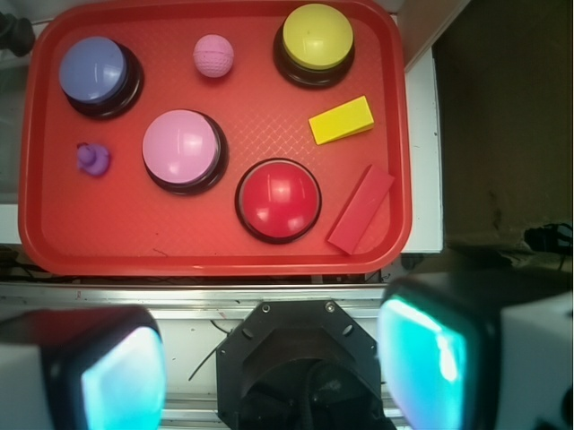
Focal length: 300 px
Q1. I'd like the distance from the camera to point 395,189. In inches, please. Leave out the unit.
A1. 11.9

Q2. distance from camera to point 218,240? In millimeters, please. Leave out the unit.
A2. 305

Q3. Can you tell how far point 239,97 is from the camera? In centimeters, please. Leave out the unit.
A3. 31.1

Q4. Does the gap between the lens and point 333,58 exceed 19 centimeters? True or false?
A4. True.

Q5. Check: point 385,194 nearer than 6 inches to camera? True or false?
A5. False.

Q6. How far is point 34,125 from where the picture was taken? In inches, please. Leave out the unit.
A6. 11.7

